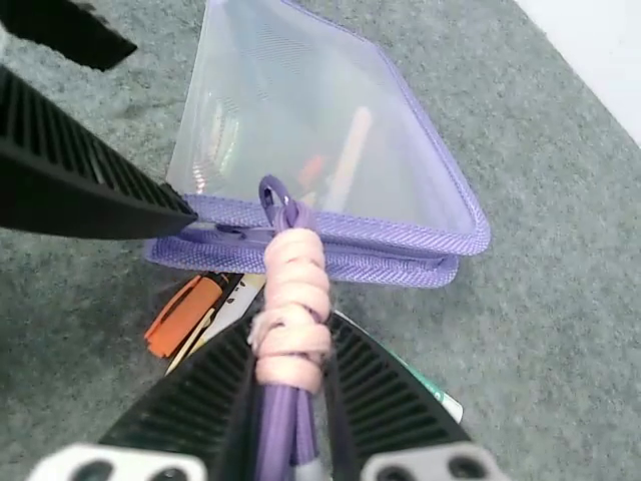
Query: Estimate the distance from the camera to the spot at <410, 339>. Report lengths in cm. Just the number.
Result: 25.3
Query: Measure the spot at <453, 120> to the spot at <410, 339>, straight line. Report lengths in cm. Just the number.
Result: 18.2
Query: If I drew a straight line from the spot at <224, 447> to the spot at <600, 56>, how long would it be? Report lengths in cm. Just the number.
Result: 45.3
